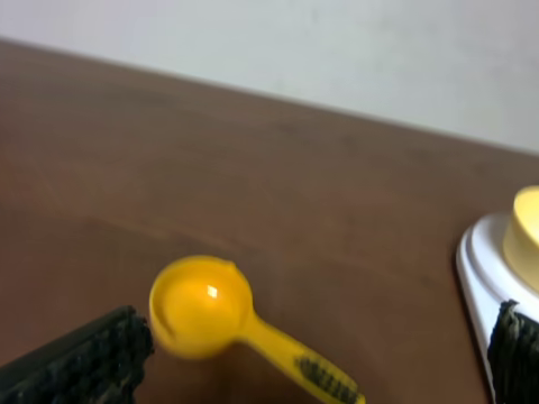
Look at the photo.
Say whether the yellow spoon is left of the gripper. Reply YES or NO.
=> YES
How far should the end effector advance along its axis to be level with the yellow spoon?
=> roughly 121 mm
